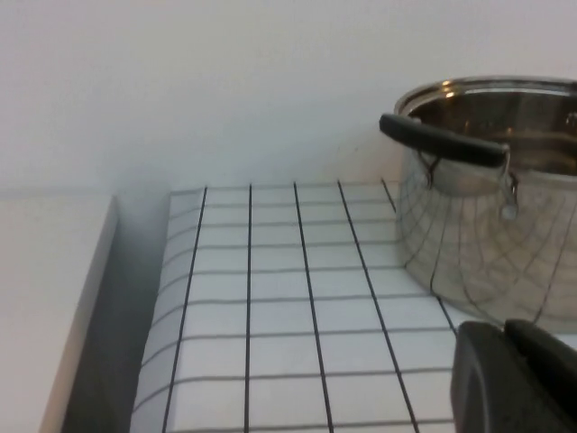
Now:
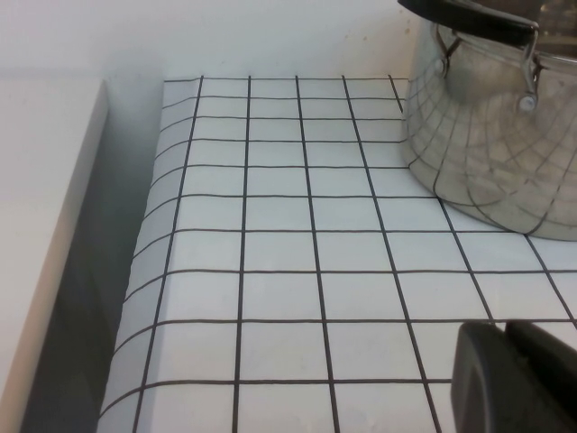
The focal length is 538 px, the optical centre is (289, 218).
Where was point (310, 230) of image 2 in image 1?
[313, 332]
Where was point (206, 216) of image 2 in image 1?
[211, 322]
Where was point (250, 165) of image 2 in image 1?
[252, 270]
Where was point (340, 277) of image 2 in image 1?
[345, 380]
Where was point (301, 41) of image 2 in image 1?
[297, 152]
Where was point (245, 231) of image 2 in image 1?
[250, 336]
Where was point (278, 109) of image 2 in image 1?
[278, 215]
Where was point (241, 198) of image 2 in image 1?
[245, 302]
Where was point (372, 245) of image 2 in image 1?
[375, 345]
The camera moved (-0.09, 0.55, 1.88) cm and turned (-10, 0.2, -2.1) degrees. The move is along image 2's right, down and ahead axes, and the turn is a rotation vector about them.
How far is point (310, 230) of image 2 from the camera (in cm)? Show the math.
In image 1: (313, 332)
Lens distortion: small
With the camera's turn undone = (313, 332) rotated by (10, -0.2, 2.1) degrees = (308, 237)
Shift in y = 237 - 230 = 7 px, too small to triangulate
Depth by eye ~ 37.2 cm
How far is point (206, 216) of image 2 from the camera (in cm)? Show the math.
In image 1: (211, 322)
Lens distortion: small
With the camera's turn undone = (211, 322) rotated by (10, -0.2, 2.1) degrees = (208, 224)
Shift in y = 224 - 216 = 8 px, too small to triangulate
Depth by eye ~ 38.0 cm
